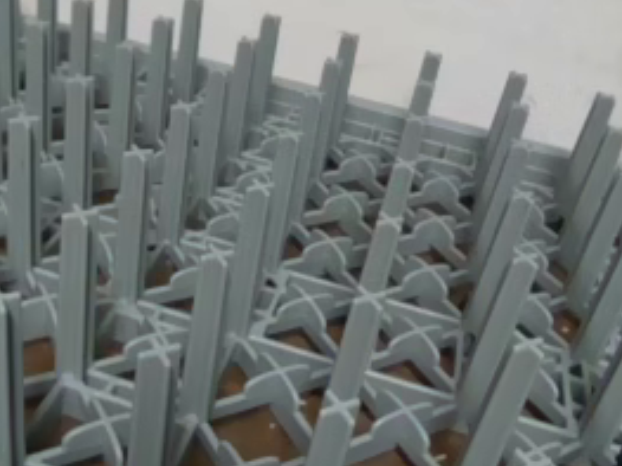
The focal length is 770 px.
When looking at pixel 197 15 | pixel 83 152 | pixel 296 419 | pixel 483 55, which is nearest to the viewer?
pixel 296 419

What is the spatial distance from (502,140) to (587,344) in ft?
0.483

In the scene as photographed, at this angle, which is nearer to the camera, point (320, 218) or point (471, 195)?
point (320, 218)

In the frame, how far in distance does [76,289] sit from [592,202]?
31.0 cm

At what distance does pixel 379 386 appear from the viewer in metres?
0.334

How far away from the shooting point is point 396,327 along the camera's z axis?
1.205 feet

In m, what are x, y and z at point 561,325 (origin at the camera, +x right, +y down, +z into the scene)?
(0.129, 0.048, 0.411)

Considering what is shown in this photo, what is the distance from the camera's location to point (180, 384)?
32.1 centimetres

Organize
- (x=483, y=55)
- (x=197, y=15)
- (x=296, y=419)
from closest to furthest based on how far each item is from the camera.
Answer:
(x=296, y=419) < (x=197, y=15) < (x=483, y=55)

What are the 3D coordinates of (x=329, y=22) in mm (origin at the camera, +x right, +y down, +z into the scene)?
(14, -164, 595)

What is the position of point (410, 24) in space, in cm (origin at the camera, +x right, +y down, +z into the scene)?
(7.4, -15.8, 58.4)

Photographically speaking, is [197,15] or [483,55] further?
[483,55]

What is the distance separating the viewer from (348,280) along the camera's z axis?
401mm

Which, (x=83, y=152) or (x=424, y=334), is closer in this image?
(x=424, y=334)

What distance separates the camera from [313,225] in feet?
1.448

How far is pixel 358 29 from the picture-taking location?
0.594m

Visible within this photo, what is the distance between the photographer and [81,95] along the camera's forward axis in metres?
0.404

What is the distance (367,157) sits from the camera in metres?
0.520

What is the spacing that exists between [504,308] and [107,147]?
0.265 m

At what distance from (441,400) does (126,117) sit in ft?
0.860

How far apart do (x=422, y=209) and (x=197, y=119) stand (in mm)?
157

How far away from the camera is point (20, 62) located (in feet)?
1.748

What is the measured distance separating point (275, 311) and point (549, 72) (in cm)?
32.8
